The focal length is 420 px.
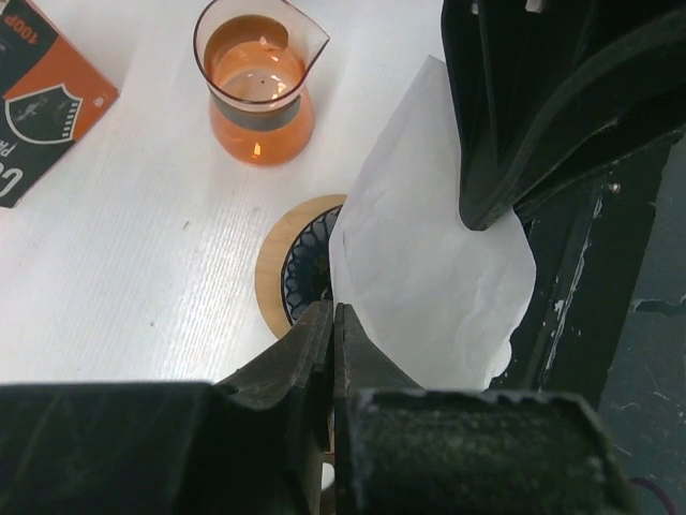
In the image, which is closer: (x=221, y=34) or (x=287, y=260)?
(x=287, y=260)

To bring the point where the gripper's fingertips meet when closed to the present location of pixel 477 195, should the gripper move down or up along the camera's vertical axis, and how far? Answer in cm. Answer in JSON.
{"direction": "up", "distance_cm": 3.8}

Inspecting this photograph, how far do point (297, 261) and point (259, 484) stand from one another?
18.9 cm

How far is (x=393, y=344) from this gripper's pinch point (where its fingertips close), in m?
0.026

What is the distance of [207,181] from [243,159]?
0.038m

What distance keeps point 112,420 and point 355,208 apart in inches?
5.15

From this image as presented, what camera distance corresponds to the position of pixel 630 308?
0.435 metres

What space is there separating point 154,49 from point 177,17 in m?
0.036

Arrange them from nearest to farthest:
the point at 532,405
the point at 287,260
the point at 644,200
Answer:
1. the point at 532,405
2. the point at 287,260
3. the point at 644,200

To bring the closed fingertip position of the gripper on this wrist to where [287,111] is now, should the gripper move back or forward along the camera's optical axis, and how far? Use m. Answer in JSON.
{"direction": "forward", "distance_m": 0.136}

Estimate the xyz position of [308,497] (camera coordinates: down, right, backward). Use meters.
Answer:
(0.045, -0.008, -0.080)

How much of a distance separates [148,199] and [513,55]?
0.330 meters

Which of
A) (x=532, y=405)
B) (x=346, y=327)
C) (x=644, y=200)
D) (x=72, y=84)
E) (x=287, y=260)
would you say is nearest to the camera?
(x=532, y=405)

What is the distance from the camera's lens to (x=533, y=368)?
1.368 ft

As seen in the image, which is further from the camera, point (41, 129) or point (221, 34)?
point (41, 129)

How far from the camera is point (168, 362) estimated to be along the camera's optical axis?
1.188 ft

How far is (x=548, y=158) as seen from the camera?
109 millimetres

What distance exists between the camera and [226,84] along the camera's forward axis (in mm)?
336

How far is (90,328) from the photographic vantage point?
1.156ft

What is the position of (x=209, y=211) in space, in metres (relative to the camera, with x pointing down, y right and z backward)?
(-0.044, -0.122, -0.369)

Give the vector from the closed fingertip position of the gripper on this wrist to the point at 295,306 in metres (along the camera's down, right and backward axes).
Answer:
(0.009, -0.025, -0.086)

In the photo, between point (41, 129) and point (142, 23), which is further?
point (142, 23)

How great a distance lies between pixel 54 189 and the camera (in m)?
0.349

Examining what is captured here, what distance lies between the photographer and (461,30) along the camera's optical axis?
129mm

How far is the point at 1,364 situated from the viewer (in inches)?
13.43

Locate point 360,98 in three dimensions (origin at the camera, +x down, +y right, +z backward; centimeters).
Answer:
(-15.3, 1.2, -39.3)

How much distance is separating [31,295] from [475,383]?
36.7 centimetres
